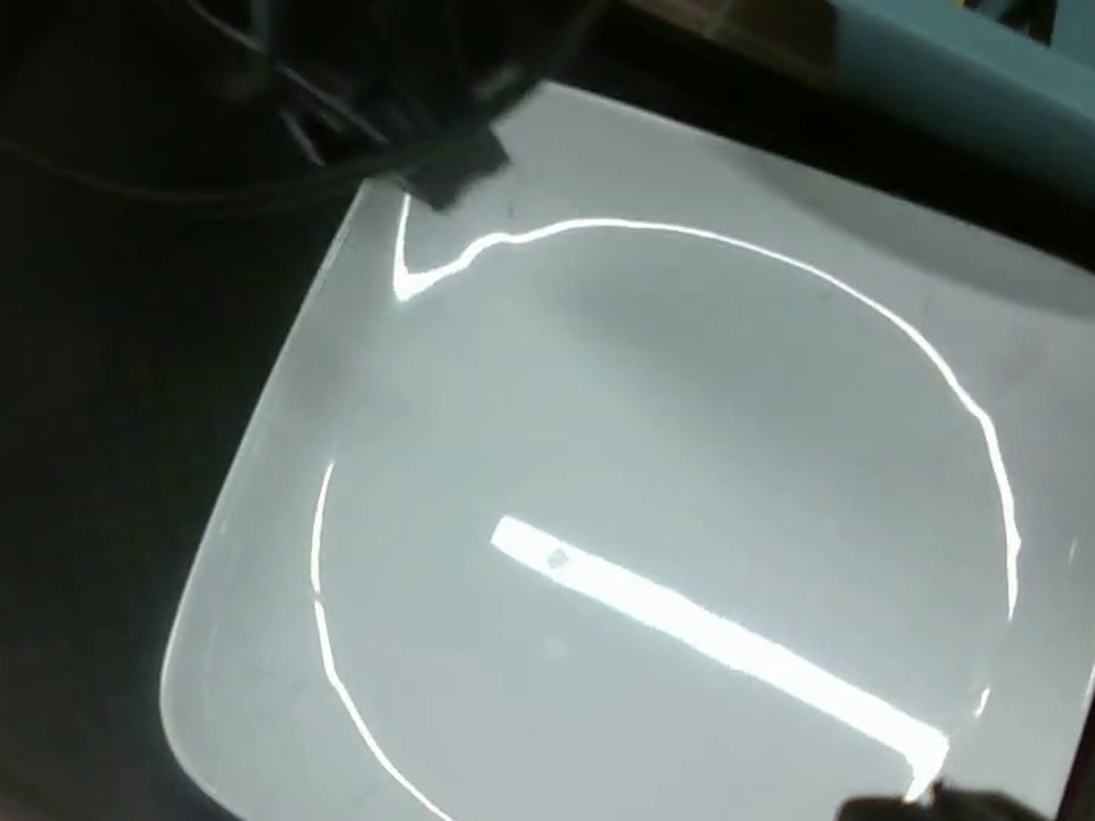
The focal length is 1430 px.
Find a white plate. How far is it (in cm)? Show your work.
Pixel: (667, 547)
Edge pixels: (258, 406), (1082, 722)
Span in the image = √((1082 - 258)² + (722 - 406)²) = 883 px
Physical span ≈ 25.4 cm
Distance = focal length × physical span / span in the image = 1430 × 25.4 / 883 = 41.1 cm
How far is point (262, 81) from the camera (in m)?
0.458
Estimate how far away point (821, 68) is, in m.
0.455
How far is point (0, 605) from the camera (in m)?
0.422
